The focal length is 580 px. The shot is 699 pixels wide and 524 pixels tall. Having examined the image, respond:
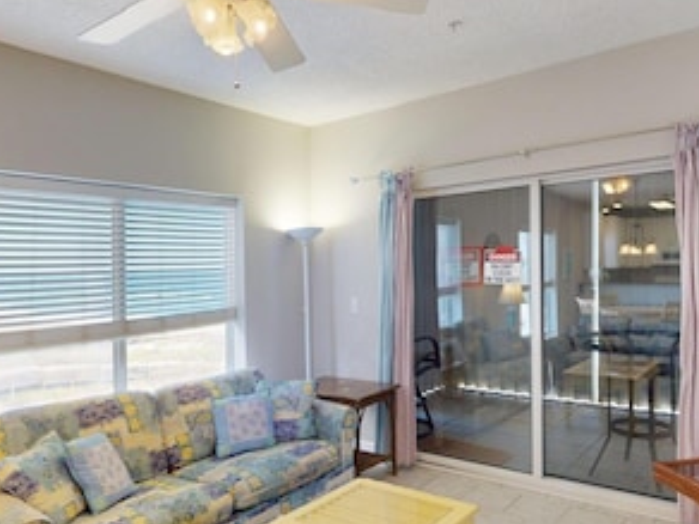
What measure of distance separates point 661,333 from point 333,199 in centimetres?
264

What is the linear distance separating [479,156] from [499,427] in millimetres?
1934

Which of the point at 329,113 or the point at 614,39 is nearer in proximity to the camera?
the point at 614,39

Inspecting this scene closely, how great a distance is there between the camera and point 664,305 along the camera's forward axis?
336 cm

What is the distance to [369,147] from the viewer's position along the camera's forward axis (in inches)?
185

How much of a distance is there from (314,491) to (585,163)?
2545 mm

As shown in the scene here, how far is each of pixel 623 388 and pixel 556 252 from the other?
0.96m

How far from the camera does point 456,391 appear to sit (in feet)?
14.5

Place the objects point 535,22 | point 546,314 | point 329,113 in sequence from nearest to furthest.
1. point 535,22
2. point 546,314
3. point 329,113

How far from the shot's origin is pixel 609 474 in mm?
3604

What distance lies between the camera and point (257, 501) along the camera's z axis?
2901 mm

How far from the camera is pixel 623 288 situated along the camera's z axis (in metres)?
3.52

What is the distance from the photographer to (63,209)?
354cm

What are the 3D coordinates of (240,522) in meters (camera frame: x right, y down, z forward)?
(-0.55, 1.33, 2.84)

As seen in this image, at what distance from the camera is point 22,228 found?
10.9 ft

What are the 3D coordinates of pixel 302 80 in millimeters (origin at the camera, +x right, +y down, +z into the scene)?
(-305, -1163, 3915)

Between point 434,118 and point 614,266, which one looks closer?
point 614,266

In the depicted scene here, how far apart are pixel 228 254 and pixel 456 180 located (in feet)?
5.85

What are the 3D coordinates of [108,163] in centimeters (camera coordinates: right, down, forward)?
(-148, -59, 366)

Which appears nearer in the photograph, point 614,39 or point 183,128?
point 614,39

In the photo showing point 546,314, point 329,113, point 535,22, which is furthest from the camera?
point 329,113

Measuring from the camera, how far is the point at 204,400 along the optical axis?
3484 millimetres

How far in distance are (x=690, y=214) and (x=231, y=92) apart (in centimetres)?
295
